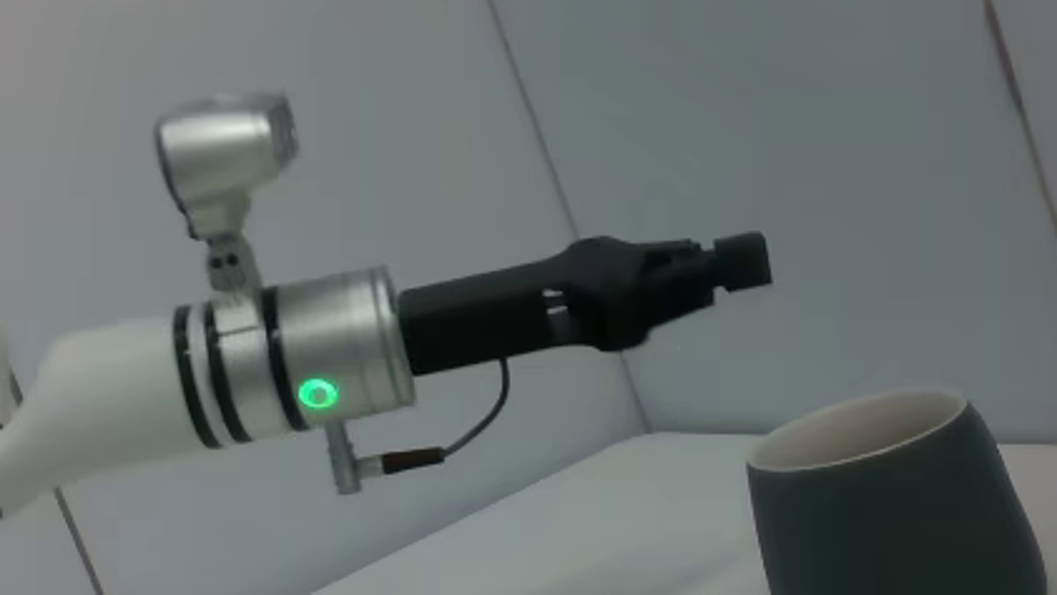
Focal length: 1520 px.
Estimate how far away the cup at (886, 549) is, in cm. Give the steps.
Actual size: about 8.9 cm
Edges: (770, 579), (1026, 515)
Size in pixels = sqrt((1026 - 770)^2 + (579 - 515)^2) = 264 px
Distance = focal length * actual size / size in pixels = 1520 * 8.9 / 264 = 51.2 cm
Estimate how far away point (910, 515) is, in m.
0.505
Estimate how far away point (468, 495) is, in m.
0.985
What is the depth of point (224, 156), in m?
0.558
